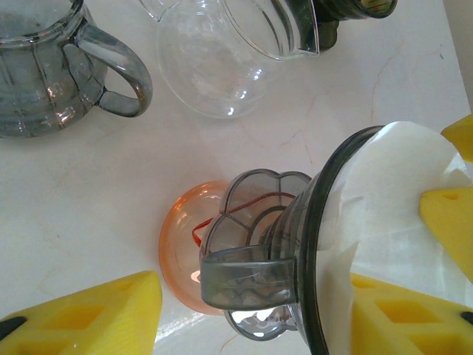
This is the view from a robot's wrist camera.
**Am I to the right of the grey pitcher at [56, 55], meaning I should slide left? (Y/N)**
Y

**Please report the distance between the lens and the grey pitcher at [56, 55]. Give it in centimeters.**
13.5 cm

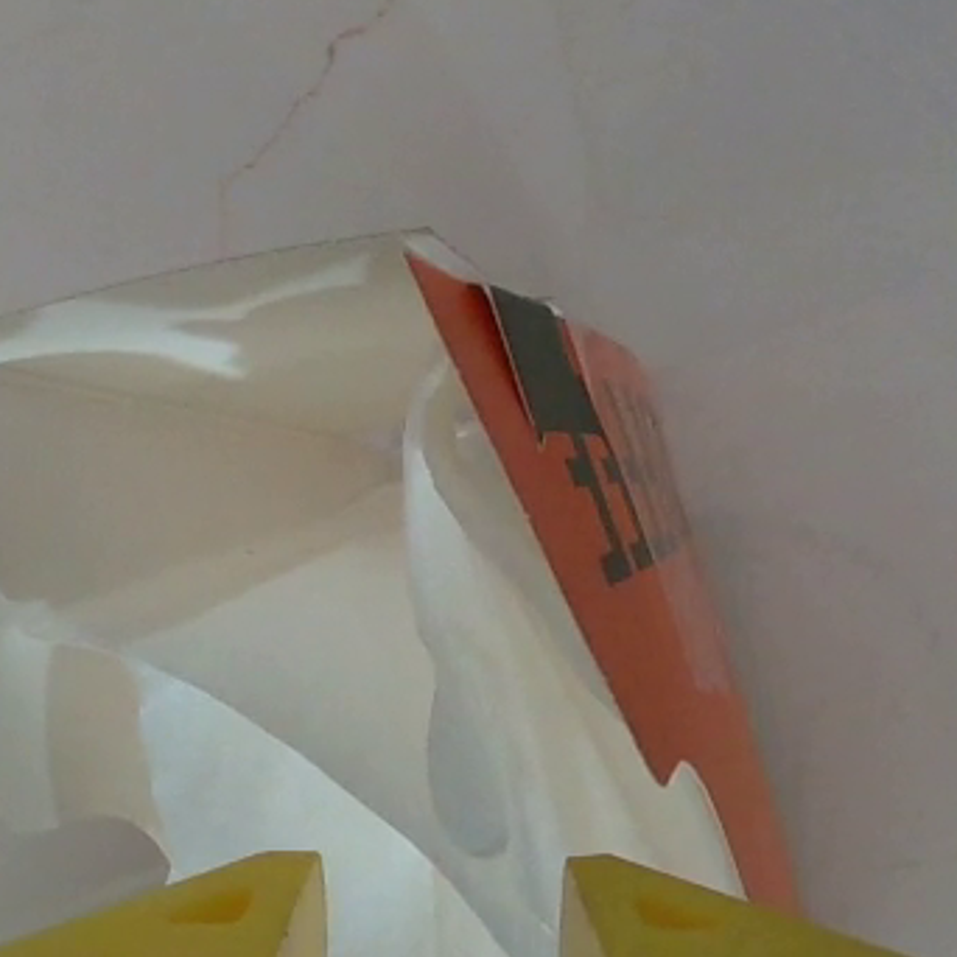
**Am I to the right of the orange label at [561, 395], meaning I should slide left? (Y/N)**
N

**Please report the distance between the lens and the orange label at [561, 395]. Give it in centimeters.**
11.7 cm

